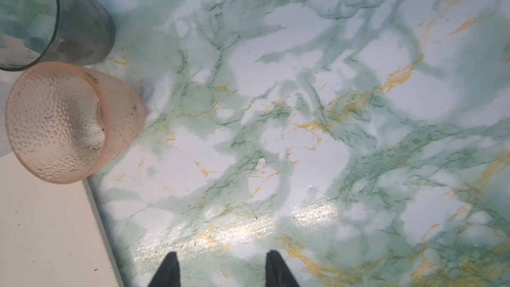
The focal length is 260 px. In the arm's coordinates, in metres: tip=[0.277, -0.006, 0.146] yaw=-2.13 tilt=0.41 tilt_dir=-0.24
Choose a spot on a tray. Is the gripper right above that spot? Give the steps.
Tray: pixel (11, 254)
Where the gripper would land: (238, 165)
Gap right in the picture: about -0.240 m
Gap up in the picture: about -0.097 m
Picture right, in the arm's axes = (cos(yaw), sin(yaw)) = (cos(-2.13), sin(-2.13)) = (-0.531, -0.848)
Picture up, in the arm's axes = (-sin(yaw), cos(yaw)) = (0.848, -0.531)
Move = gap right * picture right + gap up * picture up = -0.240 * (-0.531, -0.848) + (-0.097) * (0.848, -0.531) = (0.045, 0.255) m
Target = tip + move = (0.277, -0.006) + (0.045, 0.255) = (0.322, 0.249) m
Distance to move = sqrt(0.045^2 + 0.255^2) = 0.259 m
Lined up (within 0.02 m)? 0.259 >= 0.02, so no
